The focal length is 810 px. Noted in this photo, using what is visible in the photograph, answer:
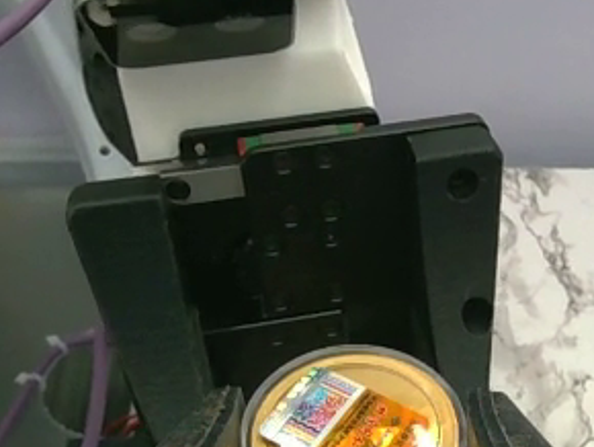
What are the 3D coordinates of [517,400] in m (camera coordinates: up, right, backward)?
(-0.120, 0.149, -0.526)

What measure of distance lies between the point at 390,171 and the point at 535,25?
0.54 meters

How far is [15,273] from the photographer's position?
0.64 meters

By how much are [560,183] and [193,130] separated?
566 millimetres

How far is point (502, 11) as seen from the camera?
26.75 inches

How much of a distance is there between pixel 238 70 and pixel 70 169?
1.891 ft

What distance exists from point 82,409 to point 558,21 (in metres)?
0.49

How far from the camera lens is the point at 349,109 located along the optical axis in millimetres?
205

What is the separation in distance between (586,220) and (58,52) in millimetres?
432

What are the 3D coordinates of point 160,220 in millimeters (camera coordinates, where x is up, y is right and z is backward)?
(0, -29, -183)

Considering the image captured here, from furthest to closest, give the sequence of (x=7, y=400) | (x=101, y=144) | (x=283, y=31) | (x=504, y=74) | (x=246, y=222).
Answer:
(x=504, y=74)
(x=7, y=400)
(x=101, y=144)
(x=246, y=222)
(x=283, y=31)

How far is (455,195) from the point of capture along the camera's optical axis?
18.9 cm

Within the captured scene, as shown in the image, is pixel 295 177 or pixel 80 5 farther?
pixel 295 177

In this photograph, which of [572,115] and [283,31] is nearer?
[283,31]

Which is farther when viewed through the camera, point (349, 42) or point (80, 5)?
point (349, 42)

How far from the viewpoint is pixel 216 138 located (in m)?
0.20

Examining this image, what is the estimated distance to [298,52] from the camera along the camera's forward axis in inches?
7.78

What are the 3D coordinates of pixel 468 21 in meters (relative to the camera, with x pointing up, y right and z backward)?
(0.169, 0.145, -0.686)

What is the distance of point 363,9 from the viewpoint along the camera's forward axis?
68.6 cm

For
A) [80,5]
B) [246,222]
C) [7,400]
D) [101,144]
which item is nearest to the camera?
[80,5]

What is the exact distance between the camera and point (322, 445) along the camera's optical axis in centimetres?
13.3

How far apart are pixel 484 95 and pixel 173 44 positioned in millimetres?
583

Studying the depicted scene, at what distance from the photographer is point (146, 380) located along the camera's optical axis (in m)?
0.19
